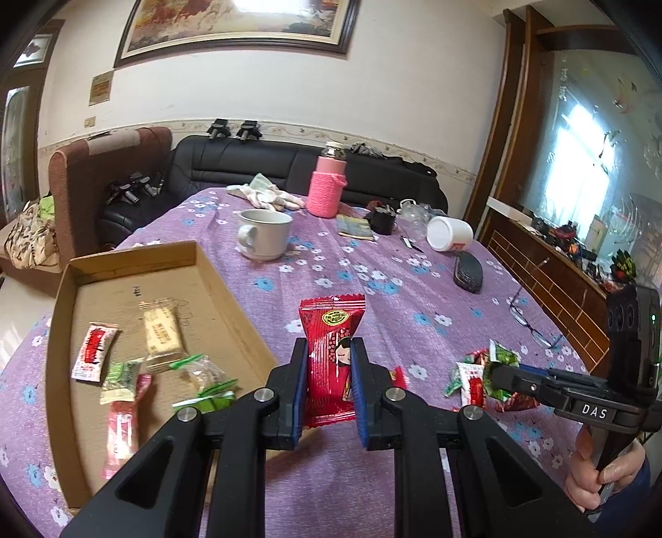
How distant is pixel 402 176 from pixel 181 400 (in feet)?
5.447

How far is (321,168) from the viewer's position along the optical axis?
572 mm

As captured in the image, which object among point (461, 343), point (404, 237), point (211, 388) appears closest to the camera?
point (211, 388)

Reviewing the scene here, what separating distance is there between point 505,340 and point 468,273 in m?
0.156

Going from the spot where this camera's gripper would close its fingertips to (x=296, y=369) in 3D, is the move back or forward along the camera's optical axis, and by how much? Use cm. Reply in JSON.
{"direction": "back", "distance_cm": 3.6}

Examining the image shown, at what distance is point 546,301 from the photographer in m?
0.811

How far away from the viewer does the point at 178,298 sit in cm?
27.3

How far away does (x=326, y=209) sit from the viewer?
60.7cm

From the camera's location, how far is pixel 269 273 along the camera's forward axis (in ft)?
1.196

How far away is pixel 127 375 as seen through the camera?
14.0 cm

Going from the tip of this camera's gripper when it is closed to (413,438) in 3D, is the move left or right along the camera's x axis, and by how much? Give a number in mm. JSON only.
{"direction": "right", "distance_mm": 24}

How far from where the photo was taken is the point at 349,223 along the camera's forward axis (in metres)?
0.598

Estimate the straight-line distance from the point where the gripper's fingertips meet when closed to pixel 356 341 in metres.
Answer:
0.021

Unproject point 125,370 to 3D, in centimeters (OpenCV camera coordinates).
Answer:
(-16.0, 7.3, 14.2)

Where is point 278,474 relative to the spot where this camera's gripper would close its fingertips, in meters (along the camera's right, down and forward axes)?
(-0.038, 0.111, 0.015)

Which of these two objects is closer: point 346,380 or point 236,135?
point 346,380

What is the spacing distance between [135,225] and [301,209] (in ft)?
3.045

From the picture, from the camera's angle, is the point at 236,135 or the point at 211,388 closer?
the point at 211,388

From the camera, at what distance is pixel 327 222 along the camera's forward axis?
595mm

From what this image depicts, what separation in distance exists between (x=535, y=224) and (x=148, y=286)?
1667mm

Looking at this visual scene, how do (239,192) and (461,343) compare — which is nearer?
(461,343)

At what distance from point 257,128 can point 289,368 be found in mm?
1787

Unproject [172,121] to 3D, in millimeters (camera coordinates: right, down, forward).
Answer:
(-1158, -1158, 1348)

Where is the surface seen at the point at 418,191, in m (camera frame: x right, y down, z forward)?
(0.590, -0.576, 1.549)

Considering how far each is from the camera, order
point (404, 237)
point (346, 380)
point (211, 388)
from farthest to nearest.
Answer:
point (404, 237) > point (211, 388) > point (346, 380)

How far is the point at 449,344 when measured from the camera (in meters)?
0.309

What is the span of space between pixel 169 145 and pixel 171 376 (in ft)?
6.178
